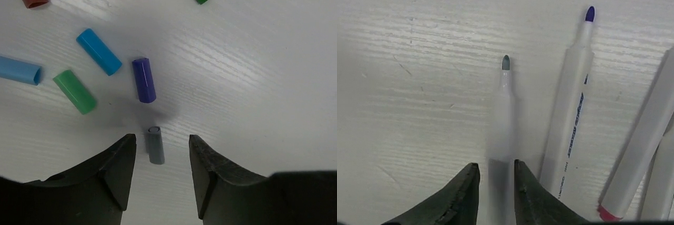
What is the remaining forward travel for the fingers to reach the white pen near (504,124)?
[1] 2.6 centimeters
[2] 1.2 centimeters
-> 1
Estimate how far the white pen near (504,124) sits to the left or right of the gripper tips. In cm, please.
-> 0.4 centimeters to the right
